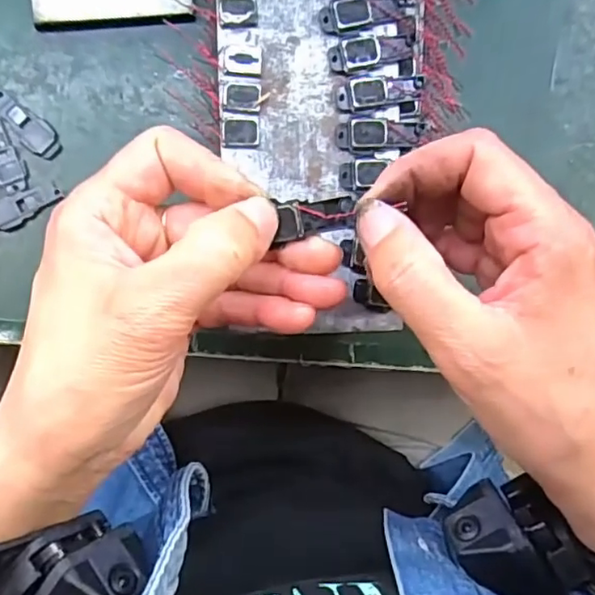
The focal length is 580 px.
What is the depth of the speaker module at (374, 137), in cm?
26.0
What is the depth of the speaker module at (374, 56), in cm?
26.0
